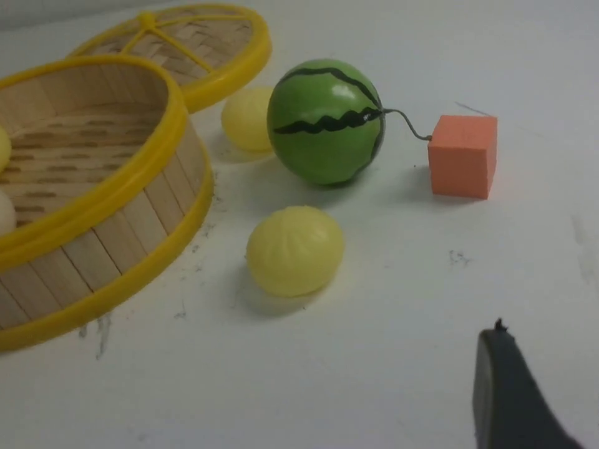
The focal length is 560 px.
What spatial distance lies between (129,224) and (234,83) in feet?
0.728

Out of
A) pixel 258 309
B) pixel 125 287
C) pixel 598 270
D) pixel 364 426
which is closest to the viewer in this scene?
pixel 364 426

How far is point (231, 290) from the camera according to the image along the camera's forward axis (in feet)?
1.111

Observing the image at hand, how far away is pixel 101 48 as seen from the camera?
57.7 centimetres

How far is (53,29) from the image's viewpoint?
0.754 metres

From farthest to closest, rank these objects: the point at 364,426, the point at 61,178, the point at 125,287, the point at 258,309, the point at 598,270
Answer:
1. the point at 61,178
2. the point at 125,287
3. the point at 258,309
4. the point at 598,270
5. the point at 364,426

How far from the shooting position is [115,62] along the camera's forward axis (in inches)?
17.73

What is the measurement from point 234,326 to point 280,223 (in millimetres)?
63

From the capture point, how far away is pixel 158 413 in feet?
0.957

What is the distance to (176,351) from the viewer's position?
317mm

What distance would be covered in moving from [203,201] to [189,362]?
0.127 m

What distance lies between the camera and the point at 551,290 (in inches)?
10.99

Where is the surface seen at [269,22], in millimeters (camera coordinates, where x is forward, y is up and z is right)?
(622, 219, -32)

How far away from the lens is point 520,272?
29.2 centimetres

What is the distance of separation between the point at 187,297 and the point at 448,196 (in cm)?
17.1

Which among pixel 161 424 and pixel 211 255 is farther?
pixel 211 255

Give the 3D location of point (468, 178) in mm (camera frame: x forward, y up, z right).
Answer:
(334, 28, 101)

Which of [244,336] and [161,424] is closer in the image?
[161,424]

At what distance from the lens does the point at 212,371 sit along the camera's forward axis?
301 mm

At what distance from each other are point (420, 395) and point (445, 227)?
110 mm

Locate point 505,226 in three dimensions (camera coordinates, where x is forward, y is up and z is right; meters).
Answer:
(0.318, -0.001, 0.118)

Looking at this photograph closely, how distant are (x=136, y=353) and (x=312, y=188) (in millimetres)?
154
